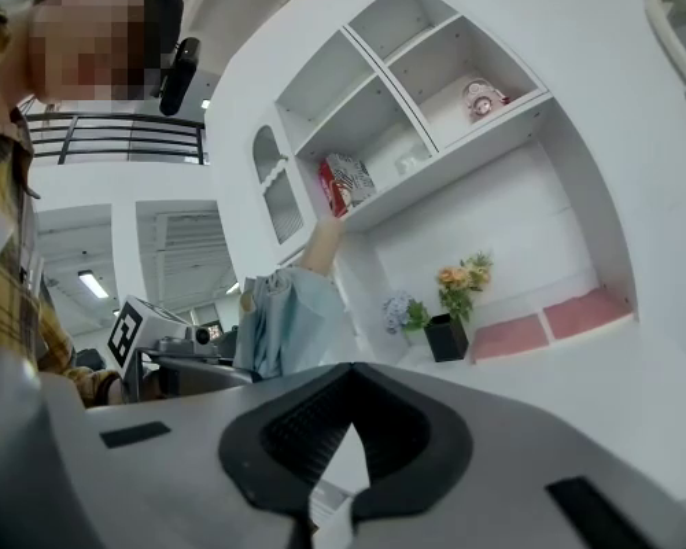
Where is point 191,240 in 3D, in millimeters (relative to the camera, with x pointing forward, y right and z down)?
(2531, -2119, -433)

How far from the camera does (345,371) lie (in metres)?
0.104

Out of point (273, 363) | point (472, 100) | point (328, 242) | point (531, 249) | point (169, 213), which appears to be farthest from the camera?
point (169, 213)

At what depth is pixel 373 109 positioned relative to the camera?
0.542 m

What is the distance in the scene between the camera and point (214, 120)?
1.657m

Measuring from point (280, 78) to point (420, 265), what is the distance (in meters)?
1.357

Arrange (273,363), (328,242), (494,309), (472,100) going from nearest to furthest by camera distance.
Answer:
(273,363), (328,242), (472,100), (494,309)

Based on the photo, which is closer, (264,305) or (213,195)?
(264,305)

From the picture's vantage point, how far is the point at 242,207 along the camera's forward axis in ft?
4.742

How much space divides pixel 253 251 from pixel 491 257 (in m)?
1.430

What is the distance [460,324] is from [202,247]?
345.0 cm

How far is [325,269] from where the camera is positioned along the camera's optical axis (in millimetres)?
191

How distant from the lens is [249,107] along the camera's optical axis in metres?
1.196

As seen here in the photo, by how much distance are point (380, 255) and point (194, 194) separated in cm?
191.1

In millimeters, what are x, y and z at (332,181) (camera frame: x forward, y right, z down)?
(662, -38, -314)

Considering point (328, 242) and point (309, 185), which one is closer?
point (328, 242)

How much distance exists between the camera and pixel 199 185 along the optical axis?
171.4cm

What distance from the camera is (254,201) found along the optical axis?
1.306 meters

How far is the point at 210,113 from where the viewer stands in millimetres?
1747

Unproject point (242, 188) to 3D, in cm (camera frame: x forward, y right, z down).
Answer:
(140.4, -76.7, -63.2)

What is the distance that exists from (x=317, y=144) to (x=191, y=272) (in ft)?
13.185

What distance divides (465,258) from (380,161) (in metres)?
0.470

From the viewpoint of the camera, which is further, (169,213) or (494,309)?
(169,213)
